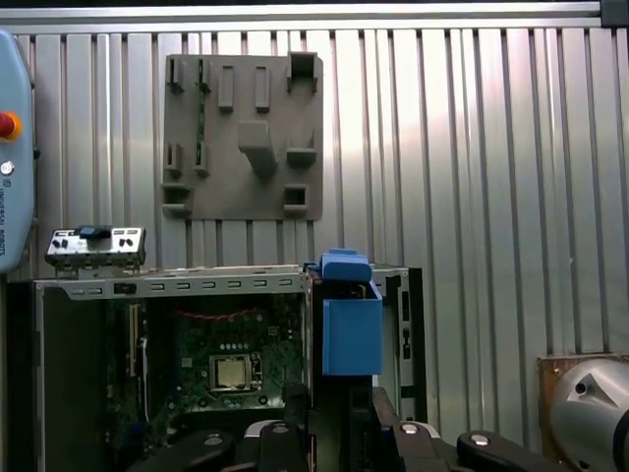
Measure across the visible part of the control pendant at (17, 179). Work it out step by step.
Real size ~ 27.1 cm
Opposite edges: (17, 42), (17, 265)
Size in the image = 265 - 42 = 223 px
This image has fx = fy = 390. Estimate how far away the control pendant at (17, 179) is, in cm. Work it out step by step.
Depth = focal length * real size / size in the image = 390 * 27.1 / 223 = 47.4 cm
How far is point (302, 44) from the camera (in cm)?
52.4
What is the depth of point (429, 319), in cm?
51.6
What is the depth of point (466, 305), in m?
0.519
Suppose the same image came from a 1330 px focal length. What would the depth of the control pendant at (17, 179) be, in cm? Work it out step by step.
Depth = focal length * real size / size in the image = 1330 * 27.1 / 223 = 161.6 cm
